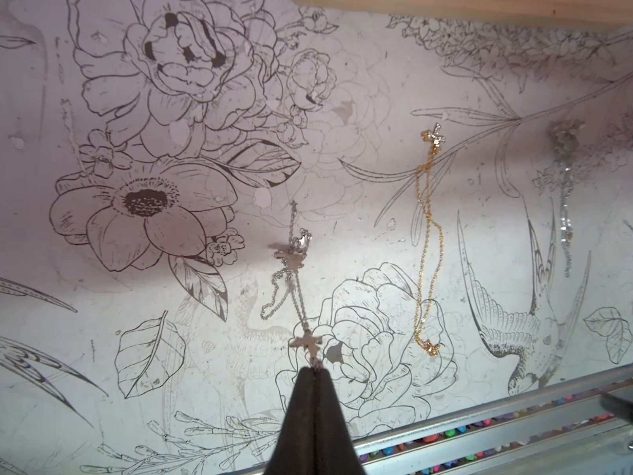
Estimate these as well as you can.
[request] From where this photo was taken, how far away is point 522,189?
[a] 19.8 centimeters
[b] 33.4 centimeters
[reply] a
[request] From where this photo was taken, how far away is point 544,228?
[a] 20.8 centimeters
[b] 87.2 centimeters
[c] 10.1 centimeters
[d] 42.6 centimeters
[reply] a
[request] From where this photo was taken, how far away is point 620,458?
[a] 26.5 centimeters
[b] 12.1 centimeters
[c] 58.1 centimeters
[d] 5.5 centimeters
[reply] a
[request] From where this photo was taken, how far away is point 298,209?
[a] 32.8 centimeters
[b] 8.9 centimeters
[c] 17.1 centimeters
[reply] c
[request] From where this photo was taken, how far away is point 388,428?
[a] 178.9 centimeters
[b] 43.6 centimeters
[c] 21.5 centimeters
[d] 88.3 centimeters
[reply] c
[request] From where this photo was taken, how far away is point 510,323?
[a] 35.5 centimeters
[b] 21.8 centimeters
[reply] b
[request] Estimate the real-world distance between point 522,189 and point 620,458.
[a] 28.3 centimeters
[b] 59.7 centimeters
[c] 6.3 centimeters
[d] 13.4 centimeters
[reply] a
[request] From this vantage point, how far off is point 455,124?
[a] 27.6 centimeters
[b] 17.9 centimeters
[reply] b
